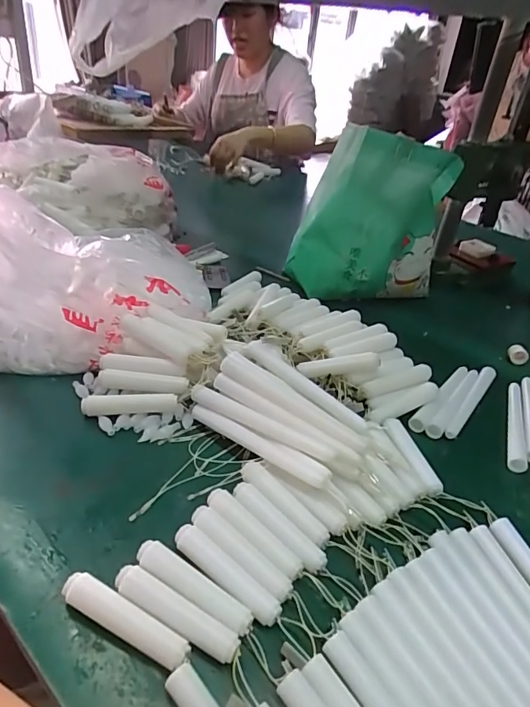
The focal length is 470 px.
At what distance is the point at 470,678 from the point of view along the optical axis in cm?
29.1

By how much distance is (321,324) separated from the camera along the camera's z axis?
575 mm

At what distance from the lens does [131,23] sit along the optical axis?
2.127 feet

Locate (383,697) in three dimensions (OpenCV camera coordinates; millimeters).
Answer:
(70, 202, 277)

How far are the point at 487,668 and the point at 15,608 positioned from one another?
1.000 ft

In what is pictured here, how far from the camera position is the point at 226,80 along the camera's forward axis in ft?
4.875

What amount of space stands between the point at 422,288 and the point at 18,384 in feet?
1.915

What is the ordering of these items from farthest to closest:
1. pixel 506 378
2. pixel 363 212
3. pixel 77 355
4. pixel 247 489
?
1. pixel 363 212
2. pixel 506 378
3. pixel 77 355
4. pixel 247 489

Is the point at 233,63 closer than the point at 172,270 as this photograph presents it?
No

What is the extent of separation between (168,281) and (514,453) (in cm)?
42.8

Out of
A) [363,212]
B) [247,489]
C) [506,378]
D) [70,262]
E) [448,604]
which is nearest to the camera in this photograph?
[448,604]

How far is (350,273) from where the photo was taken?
0.696m

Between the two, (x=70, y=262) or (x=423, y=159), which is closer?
(x=70, y=262)

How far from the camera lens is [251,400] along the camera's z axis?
1.453ft

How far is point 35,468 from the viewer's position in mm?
417

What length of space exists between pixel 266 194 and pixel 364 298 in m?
0.652

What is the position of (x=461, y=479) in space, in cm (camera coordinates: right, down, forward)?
(18.2, 11.7, 43.7)

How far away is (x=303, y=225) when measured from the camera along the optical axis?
2.451ft

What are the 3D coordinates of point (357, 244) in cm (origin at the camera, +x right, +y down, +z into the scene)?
(13.3, -15.7, 68.0)

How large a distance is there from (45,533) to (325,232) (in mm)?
545

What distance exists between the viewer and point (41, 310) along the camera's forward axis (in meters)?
0.515

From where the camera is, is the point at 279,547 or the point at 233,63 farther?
the point at 233,63

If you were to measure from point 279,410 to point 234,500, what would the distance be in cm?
9.2
